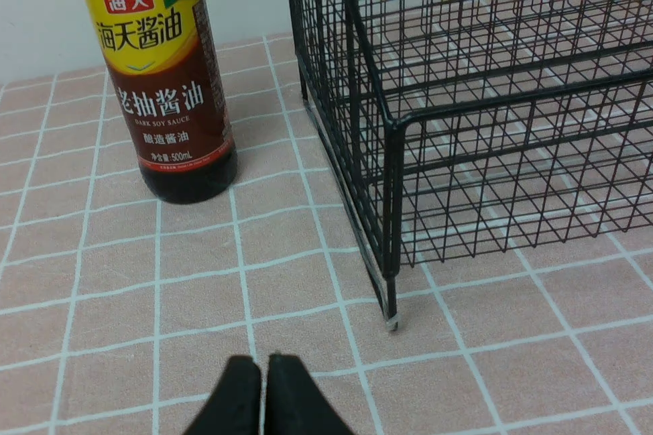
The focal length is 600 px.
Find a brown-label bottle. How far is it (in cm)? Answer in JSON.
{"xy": [154, 32], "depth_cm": 30.1}
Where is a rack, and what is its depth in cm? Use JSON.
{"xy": [491, 102], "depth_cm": 20.7}
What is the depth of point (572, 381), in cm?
25.6
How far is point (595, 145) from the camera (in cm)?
36.5
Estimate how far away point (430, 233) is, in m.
0.328
